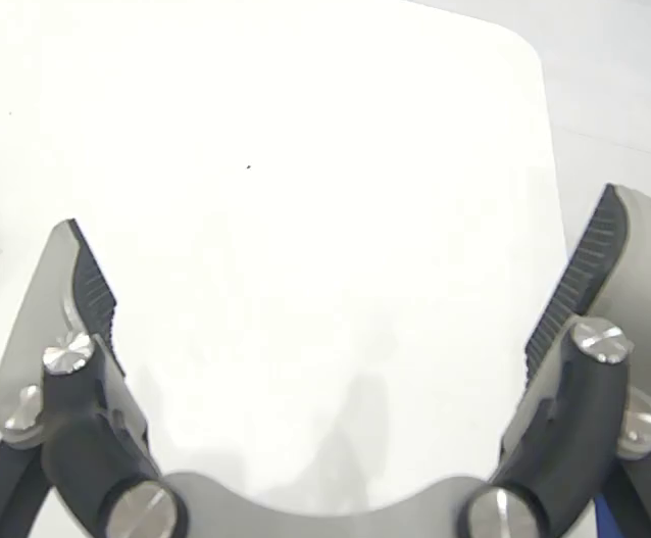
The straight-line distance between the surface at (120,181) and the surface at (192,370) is 13.5cm.
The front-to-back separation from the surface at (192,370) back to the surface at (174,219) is 4.1cm.
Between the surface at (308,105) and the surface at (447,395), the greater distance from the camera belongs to the surface at (308,105).
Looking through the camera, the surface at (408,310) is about 30.7cm away.
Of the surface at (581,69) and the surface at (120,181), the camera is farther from the surface at (581,69).
